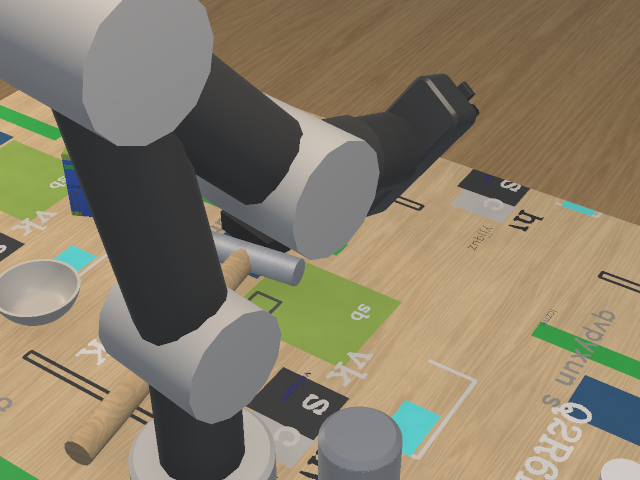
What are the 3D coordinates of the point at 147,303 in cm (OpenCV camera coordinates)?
(-10.4, 3.8, 62.8)

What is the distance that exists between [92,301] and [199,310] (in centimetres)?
33.9

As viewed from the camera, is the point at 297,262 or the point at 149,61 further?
the point at 297,262

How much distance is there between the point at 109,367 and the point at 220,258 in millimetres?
157

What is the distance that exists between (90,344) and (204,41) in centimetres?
45.1

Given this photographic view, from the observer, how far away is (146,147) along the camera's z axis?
54.6cm

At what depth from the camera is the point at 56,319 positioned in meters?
0.92

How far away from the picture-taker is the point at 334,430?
65.5 centimetres

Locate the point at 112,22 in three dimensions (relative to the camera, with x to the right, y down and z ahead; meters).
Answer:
(-0.094, -0.099, 0.475)

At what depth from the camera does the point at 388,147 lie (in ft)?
2.39

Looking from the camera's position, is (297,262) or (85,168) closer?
(85,168)

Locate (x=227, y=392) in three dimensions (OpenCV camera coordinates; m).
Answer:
(-0.060, 0.099, 0.678)

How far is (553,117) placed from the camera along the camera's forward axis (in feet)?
8.35

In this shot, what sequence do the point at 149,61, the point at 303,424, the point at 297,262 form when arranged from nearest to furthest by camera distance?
the point at 149,61 → the point at 303,424 → the point at 297,262

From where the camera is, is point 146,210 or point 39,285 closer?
point 146,210

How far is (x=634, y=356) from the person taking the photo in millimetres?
898

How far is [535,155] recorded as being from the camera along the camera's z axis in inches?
95.01

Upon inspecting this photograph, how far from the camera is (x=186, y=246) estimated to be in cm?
60.5

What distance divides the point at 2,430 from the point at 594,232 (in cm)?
58.6

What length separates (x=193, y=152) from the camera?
0.58 m

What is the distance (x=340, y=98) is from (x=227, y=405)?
198.9 centimetres

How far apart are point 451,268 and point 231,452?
336 millimetres

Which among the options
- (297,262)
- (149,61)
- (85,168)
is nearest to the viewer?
(149,61)
